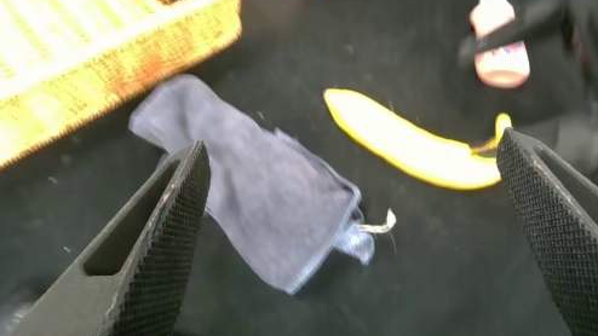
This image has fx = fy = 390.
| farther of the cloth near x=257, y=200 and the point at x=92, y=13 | The point at x=92, y=13 |
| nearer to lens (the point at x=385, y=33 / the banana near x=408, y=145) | The banana near x=408, y=145 |
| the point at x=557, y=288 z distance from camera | 9 centimeters |
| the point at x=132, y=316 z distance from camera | 7 centimeters |
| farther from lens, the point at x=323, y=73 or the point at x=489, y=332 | The point at x=323, y=73 |
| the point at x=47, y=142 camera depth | 29 centimeters |
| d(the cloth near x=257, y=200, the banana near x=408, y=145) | 14 centimeters |
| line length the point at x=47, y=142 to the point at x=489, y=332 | 36 centimeters |
